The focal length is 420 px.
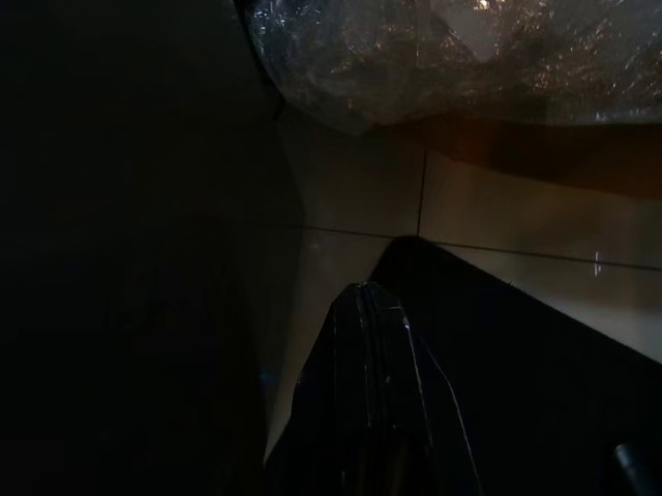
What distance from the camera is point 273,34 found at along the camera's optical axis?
1.250 feet

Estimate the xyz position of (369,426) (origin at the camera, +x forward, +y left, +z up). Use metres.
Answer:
(0.065, -0.006, -0.028)

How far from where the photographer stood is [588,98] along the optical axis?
38.2 cm

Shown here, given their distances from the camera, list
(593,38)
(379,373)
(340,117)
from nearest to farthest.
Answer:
(379,373) < (593,38) < (340,117)

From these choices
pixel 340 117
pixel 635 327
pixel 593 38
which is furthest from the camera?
pixel 635 327

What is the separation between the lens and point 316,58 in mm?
379

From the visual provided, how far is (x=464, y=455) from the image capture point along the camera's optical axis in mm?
63

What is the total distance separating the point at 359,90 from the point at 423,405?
0.375 m

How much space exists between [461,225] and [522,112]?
0.315m

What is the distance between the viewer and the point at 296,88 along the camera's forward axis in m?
0.399

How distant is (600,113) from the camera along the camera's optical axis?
39.7cm

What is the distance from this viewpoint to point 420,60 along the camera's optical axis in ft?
1.179

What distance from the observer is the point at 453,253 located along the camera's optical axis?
684 millimetres

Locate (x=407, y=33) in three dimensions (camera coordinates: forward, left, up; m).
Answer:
(0.351, -0.063, 0.185)

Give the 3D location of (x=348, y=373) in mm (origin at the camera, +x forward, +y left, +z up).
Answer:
(74, -3, -23)

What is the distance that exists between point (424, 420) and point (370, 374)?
12 mm

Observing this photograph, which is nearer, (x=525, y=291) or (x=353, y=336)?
(x=353, y=336)

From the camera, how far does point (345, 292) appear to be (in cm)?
9.5

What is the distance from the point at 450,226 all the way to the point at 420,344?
0.646m

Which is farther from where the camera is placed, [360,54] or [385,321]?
[360,54]

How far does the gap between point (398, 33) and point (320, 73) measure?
80 mm

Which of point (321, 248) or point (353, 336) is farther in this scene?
point (321, 248)

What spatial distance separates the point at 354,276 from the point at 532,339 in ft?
0.963
